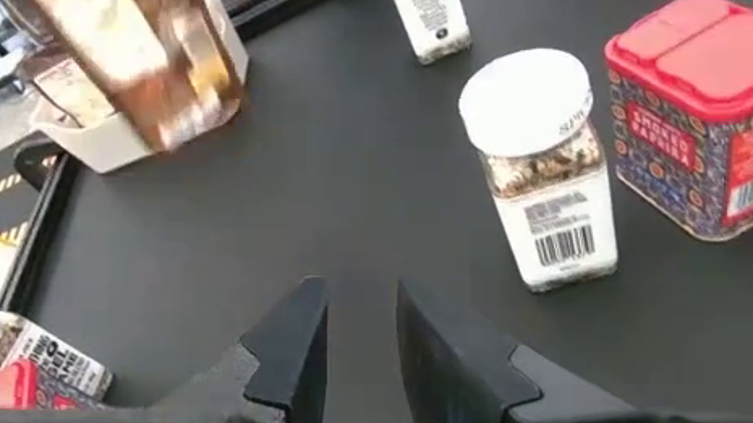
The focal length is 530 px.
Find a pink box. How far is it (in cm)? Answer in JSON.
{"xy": [718, 111], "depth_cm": 18.0}
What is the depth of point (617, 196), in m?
0.264
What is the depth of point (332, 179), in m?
0.373
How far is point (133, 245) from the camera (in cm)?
43.4
